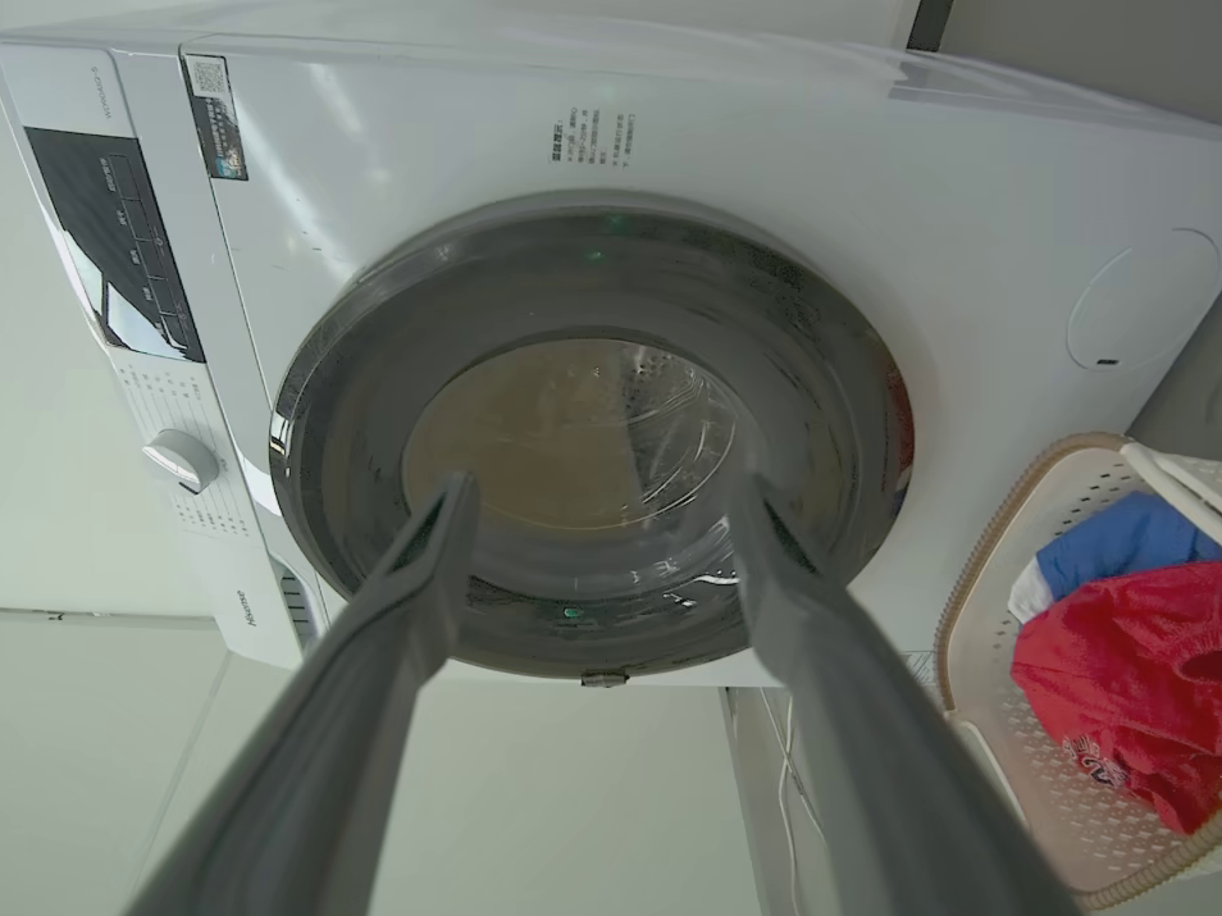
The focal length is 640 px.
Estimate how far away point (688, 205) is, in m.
0.37
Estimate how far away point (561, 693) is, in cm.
145.6
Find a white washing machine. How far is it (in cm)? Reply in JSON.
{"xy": [601, 260], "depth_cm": 36.4}
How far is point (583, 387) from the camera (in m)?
0.51
